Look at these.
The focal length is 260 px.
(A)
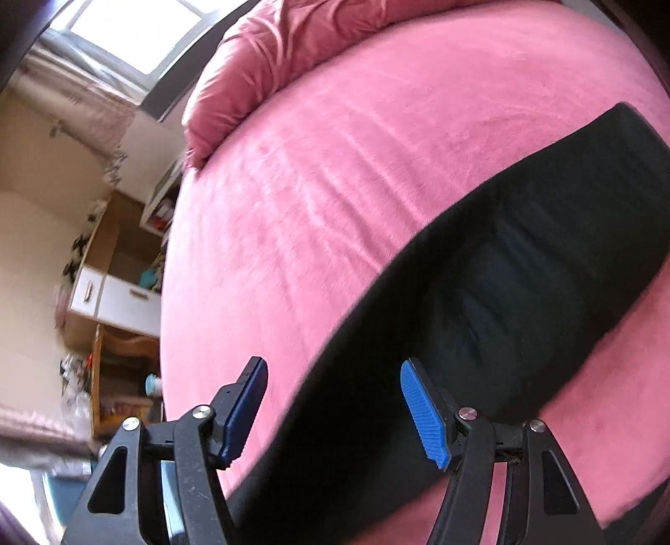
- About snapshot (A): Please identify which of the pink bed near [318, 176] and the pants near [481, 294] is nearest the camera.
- the pants
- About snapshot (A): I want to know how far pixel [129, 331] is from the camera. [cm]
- 104.0 centimeters
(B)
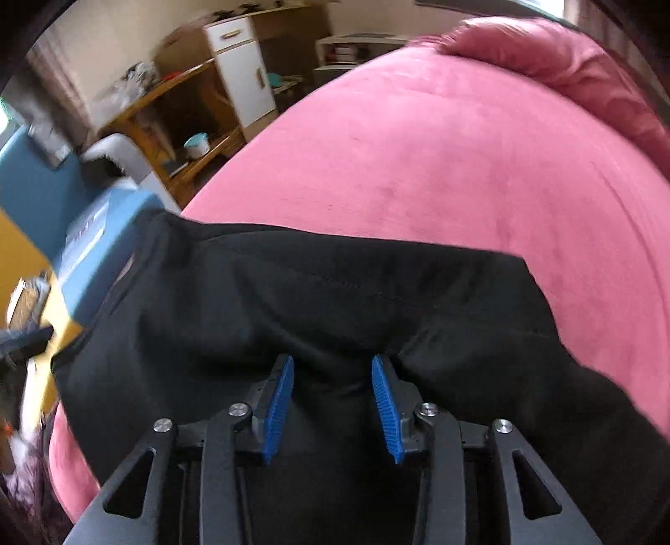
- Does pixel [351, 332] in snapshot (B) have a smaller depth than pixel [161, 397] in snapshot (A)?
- yes
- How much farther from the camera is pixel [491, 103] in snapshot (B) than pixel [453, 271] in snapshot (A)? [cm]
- 9.6 centimeters
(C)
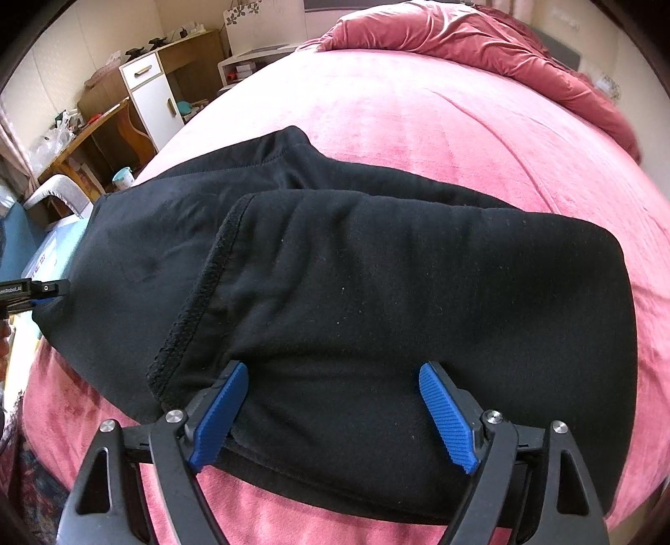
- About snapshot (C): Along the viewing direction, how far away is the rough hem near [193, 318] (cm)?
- 11.4 centimeters
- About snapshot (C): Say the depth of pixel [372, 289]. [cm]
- 11.6 centimeters
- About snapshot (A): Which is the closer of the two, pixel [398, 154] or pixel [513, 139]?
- pixel [513, 139]
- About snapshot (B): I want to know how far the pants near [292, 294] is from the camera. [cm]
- 12.8 centimeters
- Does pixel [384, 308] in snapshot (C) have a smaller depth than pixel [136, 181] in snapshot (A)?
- yes
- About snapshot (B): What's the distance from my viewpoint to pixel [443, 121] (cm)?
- 25.1 centimeters
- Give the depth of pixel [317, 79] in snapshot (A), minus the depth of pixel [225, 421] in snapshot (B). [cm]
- 40.5 centimeters
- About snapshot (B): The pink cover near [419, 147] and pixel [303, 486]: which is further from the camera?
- the pink cover near [419, 147]
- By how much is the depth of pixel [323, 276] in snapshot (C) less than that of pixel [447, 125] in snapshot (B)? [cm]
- 12.7 centimeters
